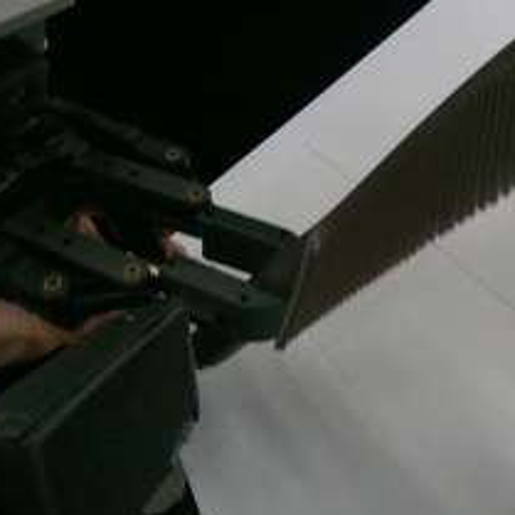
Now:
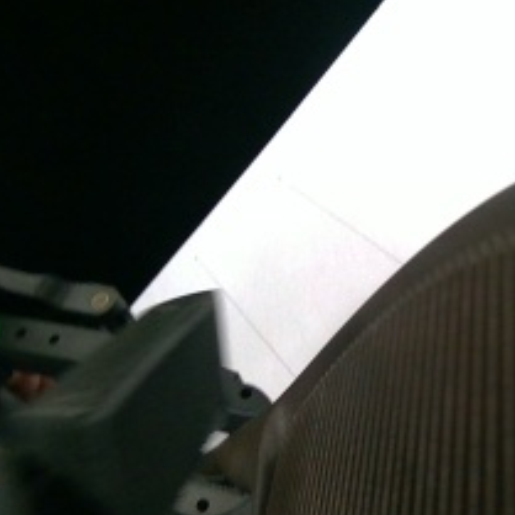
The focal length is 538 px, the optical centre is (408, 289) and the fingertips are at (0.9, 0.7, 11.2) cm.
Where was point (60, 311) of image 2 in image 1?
[141, 155]
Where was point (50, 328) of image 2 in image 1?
[132, 165]
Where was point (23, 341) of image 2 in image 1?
[109, 169]
